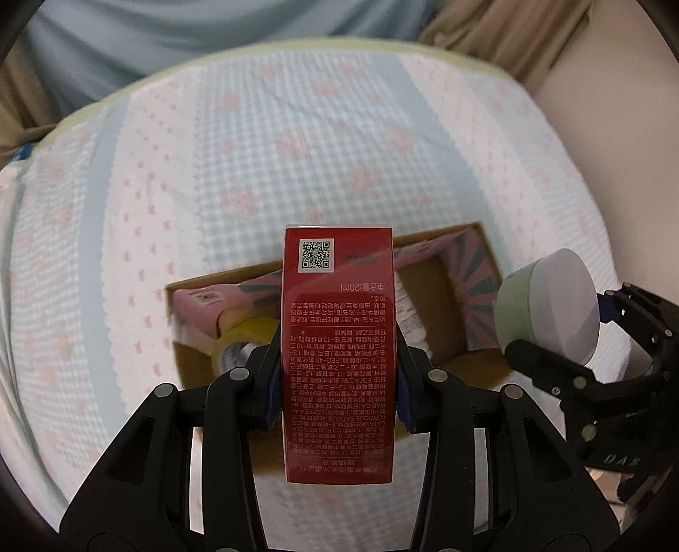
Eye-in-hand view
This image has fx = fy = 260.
What's the z-distance of the QR code seen at (317, 252) from the camera?
[a] 5.3cm [b] 9.8cm [c] 18.3cm [d] 33.9cm
b
width of the QR code seen at (317, 252)?
1.3cm
